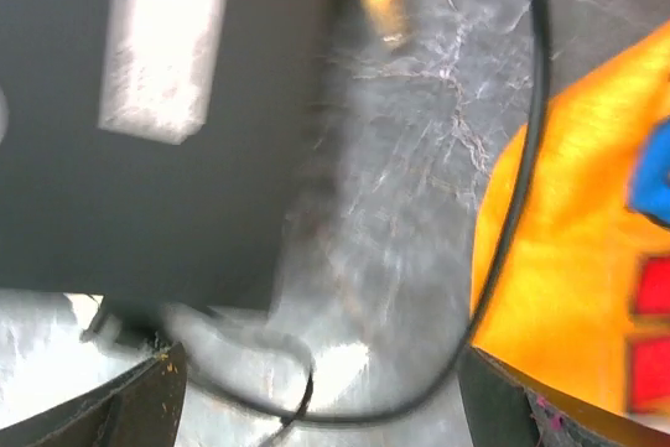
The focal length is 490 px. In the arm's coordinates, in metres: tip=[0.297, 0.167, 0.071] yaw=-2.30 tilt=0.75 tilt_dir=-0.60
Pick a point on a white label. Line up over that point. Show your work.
White label: pixel (161, 55)
Going straight down, the gripper lands at: (339, 327)
Error right in the image ≈ -0.045 m
Error up in the image ≈ 0.090 m
Image right, in the arm's axes = (cos(yaw), sin(yaw)) = (cos(-2.30), sin(-2.30)) = (-0.666, -0.746)
Image up, in the arm's axes = (-sin(yaw), cos(yaw)) = (0.746, -0.666)
Move = error right × image right + error up × image up = -0.045 × (-0.666, -0.746) + 0.090 × (0.746, -0.666) = (0.097, -0.026) m
New position = tip + move = (0.297, 0.167) + (0.097, -0.026) = (0.394, 0.141) m
Distance to move = √(0.097² + (-0.026)²) = 0.100 m
Lined up to begin with (within 0.02 m)? 0.100 ≥ 0.02, so no
